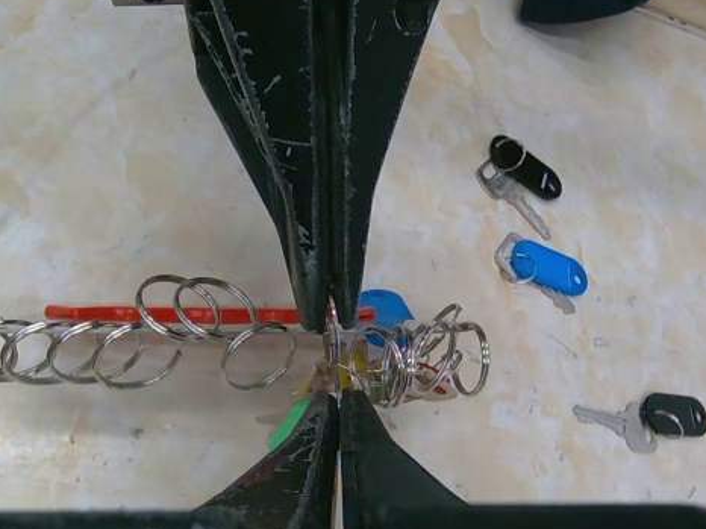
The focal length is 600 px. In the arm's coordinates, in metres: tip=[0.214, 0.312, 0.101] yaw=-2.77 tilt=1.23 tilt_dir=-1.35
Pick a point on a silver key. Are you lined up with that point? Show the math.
Silver key: pixel (499, 184)
Where the gripper would land if lowered straight down: (251, 445)
Gap right in the picture ~ 0.122 m
Gap up in the picture ~ 0.141 m
Picture right, in the arm's axes = (cos(yaw), sin(yaw)) = (cos(-2.77), sin(-2.77)) = (-0.932, -0.363)
Picture up, in the arm's axes = (-sin(yaw), cos(yaw)) = (0.363, -0.932)
Move = gap right * picture right + gap up * picture up = 0.122 * (-0.932, -0.363) + 0.141 * (0.363, -0.932) = (-0.063, -0.176) m
Goal = tip + move = (0.214, 0.312) + (-0.063, -0.176) = (0.151, 0.136) m
Length of the move = sqrt((-0.063)**2 + (-0.176)**2) = 0.187 m
Lined up (within 0.02 m)? 0.187 >= 0.02, so no
